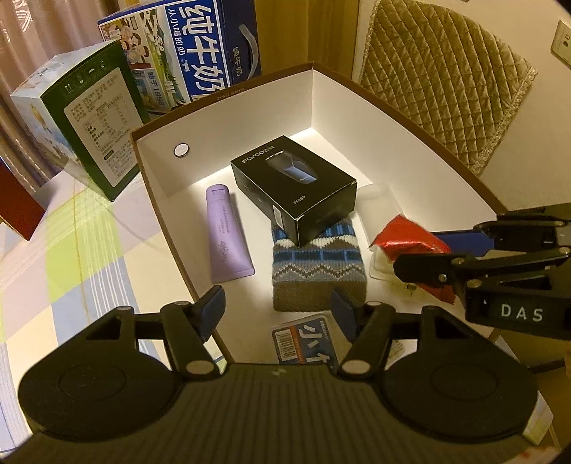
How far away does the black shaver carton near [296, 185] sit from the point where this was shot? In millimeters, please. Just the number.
258

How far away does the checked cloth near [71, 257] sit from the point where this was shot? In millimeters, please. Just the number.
298

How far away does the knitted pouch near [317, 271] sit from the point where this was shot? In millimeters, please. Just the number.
250

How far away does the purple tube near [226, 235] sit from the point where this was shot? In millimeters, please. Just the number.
284

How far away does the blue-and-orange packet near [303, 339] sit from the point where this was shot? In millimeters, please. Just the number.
213

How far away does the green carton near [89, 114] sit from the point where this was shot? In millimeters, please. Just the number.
246

